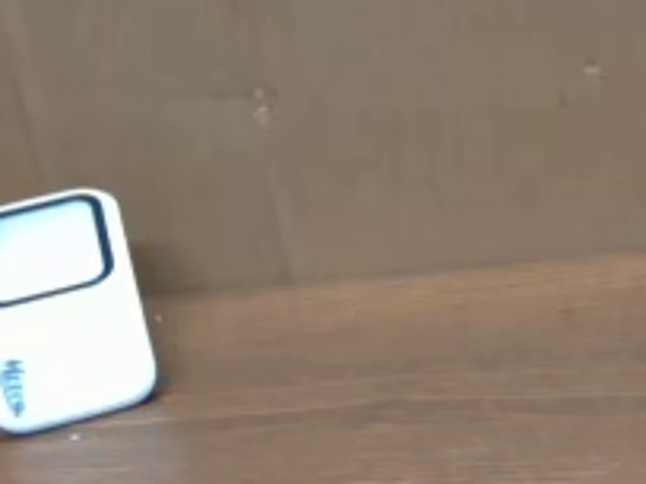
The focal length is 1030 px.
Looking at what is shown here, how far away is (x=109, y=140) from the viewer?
0.653 meters

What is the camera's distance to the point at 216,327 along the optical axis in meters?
0.620

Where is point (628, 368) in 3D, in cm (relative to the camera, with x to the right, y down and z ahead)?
(14.9, 6.2, 49.4)

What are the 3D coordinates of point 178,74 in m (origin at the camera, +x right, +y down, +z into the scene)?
(-0.086, -0.100, 0.628)

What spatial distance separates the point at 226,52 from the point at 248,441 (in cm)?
24.3

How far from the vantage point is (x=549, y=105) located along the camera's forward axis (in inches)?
23.41

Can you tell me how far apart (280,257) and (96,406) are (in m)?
0.176

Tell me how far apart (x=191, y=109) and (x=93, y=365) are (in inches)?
7.25

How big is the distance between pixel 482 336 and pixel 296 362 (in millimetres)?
103

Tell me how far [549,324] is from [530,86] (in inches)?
5.46

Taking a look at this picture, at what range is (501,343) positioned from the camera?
1.775 ft

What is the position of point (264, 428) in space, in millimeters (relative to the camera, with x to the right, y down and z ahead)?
(-28, 92, 501)

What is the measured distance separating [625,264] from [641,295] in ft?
0.139

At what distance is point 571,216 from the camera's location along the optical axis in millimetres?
617

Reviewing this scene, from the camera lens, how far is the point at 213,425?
51.0 centimetres

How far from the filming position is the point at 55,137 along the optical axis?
0.658 meters

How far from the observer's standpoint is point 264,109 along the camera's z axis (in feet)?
2.056

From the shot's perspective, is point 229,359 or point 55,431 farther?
point 229,359

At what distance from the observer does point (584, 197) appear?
2.007 ft
